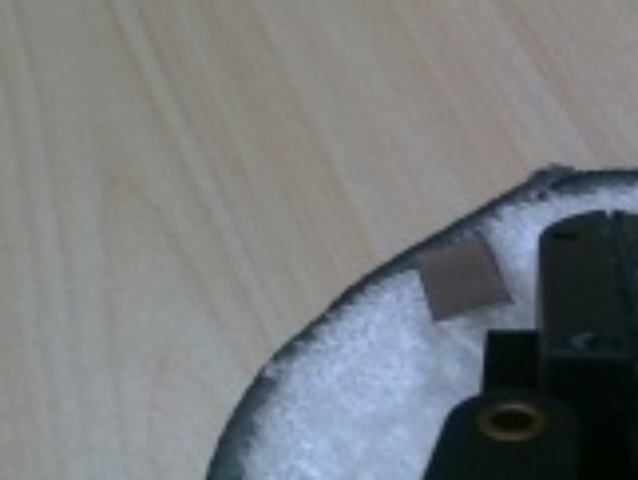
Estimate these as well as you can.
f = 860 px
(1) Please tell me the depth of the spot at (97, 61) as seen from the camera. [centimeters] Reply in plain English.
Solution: About 18.9 centimeters.
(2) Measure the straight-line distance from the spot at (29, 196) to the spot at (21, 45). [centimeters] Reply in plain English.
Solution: My estimate is 4.0 centimeters.
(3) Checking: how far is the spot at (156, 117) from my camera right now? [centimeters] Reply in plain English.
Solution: 17.7 centimeters or so.
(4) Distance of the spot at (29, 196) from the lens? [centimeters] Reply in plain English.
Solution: About 17.7 centimeters.
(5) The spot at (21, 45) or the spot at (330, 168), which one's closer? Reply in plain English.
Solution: The spot at (330, 168), by the look of it.
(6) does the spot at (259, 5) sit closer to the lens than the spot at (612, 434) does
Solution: No.
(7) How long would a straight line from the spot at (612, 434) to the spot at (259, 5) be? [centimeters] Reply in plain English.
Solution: My estimate is 13.4 centimeters.
